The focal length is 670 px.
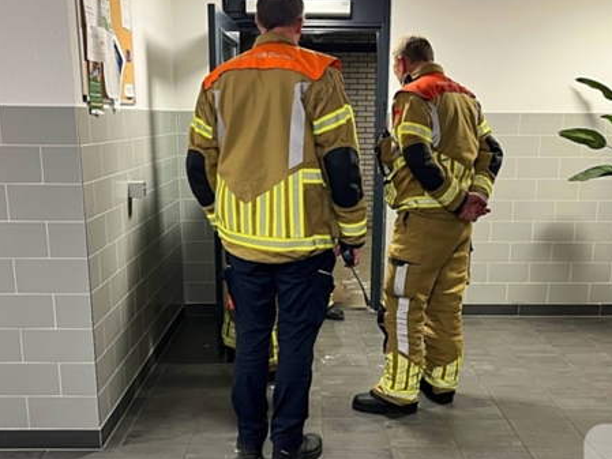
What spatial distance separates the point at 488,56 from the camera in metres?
4.22

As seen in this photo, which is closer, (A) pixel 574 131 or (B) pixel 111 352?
(B) pixel 111 352

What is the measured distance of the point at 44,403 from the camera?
8.53 feet

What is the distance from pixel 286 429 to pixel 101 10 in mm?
1775

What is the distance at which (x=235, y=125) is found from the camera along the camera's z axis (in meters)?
2.31

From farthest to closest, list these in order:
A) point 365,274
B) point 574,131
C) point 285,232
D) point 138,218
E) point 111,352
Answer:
point 365,274, point 574,131, point 138,218, point 111,352, point 285,232

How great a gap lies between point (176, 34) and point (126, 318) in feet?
6.68

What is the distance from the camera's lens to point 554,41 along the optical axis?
13.8 ft

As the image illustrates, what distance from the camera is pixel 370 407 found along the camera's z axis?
295 cm

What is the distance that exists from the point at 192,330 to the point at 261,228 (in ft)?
6.69

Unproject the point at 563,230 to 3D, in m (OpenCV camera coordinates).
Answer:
(1.71, 0.01, 4.39)

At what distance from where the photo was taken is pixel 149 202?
3524 millimetres

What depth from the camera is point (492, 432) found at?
2785mm

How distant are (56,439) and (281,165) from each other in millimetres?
1422

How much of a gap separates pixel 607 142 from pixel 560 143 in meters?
0.29

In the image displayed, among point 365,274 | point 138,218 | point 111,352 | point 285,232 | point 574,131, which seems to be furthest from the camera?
point 365,274

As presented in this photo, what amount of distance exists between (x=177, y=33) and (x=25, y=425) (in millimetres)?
2588

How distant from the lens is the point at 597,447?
104 inches

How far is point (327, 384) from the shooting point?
3.29 m

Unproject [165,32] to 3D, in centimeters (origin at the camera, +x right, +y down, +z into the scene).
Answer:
(-82, -116, 400)

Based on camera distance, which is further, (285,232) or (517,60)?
(517,60)

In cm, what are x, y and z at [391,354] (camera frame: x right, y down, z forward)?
(38, 56, 292)

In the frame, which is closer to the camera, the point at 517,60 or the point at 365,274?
the point at 517,60
